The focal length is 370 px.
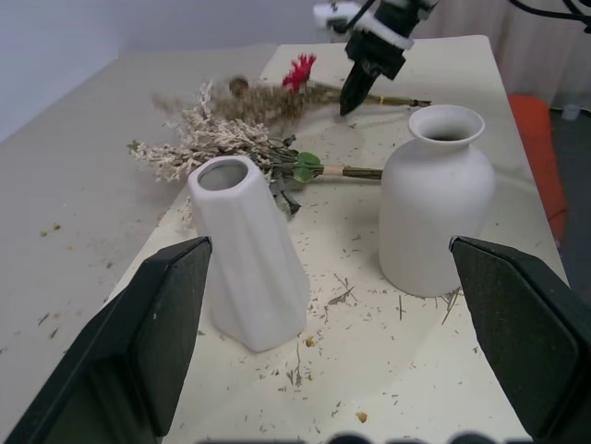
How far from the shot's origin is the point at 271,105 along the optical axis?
1.550ft

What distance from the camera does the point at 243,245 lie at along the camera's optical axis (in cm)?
20.7

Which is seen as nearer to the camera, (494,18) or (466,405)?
(466,405)

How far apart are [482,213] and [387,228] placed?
0.209 feet

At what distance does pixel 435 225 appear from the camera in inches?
9.31

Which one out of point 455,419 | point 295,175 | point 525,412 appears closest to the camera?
point 525,412

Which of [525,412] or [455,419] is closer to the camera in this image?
[525,412]

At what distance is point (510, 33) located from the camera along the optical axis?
1269mm

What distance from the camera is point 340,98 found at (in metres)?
0.47

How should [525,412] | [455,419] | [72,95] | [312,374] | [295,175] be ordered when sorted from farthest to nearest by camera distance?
[72,95] > [295,175] > [312,374] > [455,419] > [525,412]

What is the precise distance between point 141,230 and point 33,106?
44.3cm

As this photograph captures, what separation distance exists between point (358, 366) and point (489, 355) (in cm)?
18.8

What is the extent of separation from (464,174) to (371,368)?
0.15 metres

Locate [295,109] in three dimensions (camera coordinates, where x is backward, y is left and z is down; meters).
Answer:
(-0.475, 0.003, -0.152)

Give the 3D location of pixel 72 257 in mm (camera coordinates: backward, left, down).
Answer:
(-370, 234, 33)

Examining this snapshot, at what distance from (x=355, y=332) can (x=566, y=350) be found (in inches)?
8.82

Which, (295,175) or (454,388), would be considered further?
(295,175)

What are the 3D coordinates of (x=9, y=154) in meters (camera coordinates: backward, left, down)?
(-0.551, 0.447, -0.110)

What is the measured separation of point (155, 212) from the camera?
0.41m

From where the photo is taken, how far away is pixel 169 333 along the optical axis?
2.82 inches

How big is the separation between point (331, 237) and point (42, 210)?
35.7 cm

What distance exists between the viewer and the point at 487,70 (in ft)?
1.84

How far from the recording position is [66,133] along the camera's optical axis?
1.899 feet
